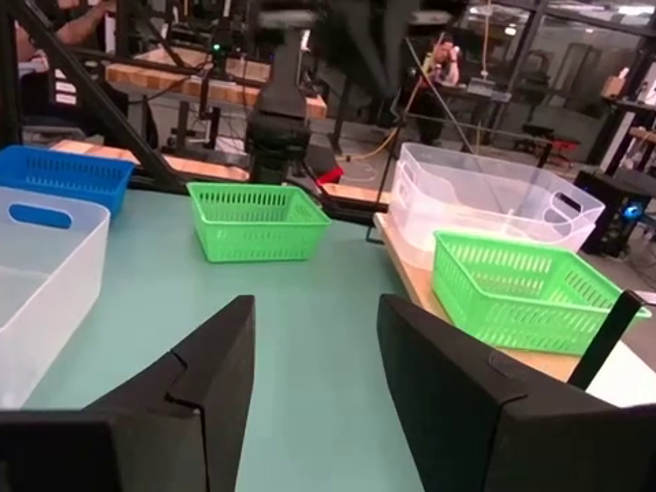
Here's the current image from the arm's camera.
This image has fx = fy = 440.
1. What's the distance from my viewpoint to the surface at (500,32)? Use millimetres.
roughly 3931 mm
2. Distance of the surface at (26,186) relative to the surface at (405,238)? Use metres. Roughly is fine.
roughly 0.42 m
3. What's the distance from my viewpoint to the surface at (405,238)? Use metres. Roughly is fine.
roughly 0.52 m
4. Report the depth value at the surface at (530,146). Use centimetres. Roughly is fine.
roughly 438 cm
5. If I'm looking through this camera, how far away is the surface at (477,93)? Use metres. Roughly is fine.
roughly 4.02 m
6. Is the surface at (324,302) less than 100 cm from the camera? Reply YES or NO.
YES
